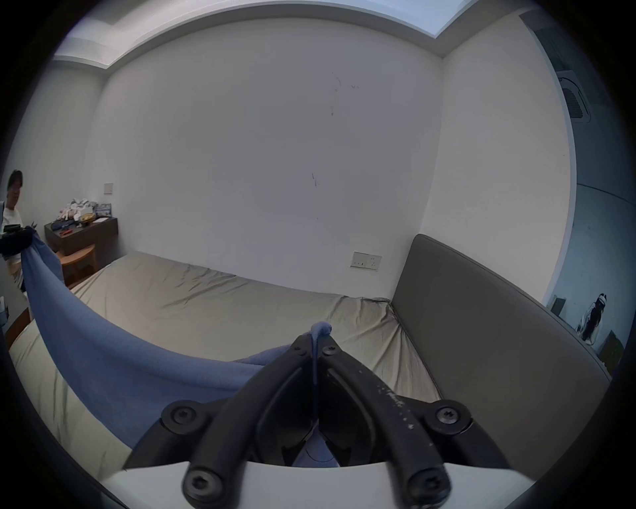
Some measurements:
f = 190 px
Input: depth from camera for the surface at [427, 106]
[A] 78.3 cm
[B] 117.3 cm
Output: A
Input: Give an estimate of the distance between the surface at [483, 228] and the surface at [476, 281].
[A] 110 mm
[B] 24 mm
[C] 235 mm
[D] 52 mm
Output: C
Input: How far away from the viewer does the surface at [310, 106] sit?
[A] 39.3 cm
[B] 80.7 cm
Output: B
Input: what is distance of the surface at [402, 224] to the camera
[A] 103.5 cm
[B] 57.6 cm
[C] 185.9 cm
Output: A
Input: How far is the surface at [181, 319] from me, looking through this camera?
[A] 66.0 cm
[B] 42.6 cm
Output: A
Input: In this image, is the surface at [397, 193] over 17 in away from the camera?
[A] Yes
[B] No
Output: A
